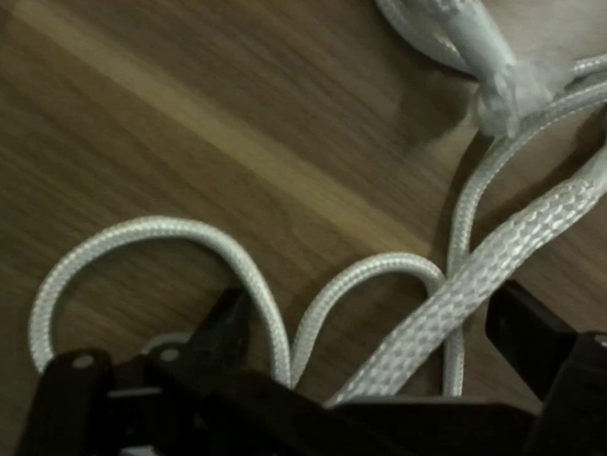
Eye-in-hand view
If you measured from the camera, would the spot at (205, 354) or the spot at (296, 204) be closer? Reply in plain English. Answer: The spot at (205, 354), it seems.
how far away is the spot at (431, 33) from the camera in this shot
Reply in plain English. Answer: Looks like 0.148 m.
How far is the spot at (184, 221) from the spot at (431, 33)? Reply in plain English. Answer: Roughly 0.098 m.
